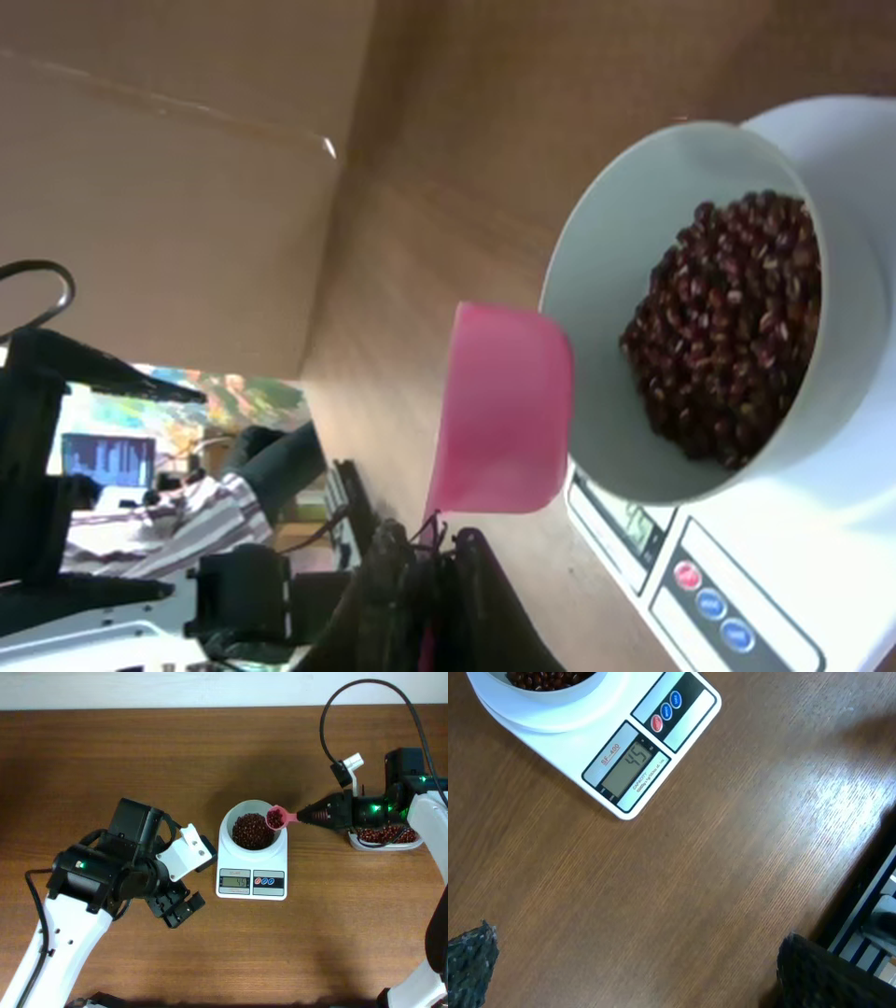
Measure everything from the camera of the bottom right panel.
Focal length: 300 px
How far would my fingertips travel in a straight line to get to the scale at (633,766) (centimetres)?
21 centimetres
